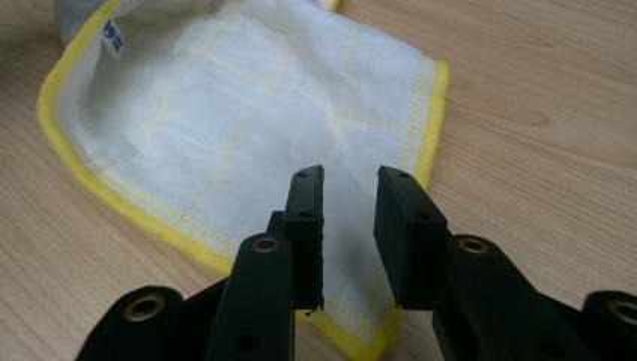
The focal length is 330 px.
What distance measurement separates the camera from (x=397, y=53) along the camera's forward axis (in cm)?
14.6

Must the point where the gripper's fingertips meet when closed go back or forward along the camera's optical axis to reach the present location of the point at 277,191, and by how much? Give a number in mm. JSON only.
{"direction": "forward", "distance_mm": 30}

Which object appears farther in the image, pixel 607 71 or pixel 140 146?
pixel 607 71

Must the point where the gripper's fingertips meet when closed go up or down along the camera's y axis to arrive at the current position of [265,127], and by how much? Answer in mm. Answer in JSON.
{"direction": "up", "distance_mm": 35}

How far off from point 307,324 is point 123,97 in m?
0.147

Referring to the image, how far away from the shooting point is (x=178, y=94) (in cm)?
17.0

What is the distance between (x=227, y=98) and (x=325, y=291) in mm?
107

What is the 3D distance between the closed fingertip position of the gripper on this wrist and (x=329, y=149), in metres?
0.047

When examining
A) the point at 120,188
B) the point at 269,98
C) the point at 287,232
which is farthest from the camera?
the point at 269,98

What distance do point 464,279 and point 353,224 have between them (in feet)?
0.218

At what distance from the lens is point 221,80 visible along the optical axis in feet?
0.563

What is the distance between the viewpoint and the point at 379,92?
14.9 cm

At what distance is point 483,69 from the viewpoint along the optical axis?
18.5 cm

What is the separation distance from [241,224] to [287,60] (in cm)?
9.3

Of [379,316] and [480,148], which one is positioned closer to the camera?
[379,316]

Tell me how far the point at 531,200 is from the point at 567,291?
0.125 ft

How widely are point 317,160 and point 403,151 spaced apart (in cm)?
3.9

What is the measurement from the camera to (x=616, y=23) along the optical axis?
20.4 cm

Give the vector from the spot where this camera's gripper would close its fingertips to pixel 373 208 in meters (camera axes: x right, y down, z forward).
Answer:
(0.014, 0.003, 0.024)

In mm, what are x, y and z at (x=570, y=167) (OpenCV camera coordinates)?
(116, -6, 148)

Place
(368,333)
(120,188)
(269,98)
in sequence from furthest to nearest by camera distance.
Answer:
(269,98), (120,188), (368,333)

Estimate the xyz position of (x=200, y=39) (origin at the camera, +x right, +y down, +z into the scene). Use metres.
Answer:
(-0.067, -0.082, 0.188)

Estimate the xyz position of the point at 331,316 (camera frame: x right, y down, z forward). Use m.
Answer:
(0.005, 0.048, 0.115)

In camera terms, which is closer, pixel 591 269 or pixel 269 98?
pixel 591 269

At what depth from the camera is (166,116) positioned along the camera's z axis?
0.541 ft

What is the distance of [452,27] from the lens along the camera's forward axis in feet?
0.680

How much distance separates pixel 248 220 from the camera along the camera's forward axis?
137mm
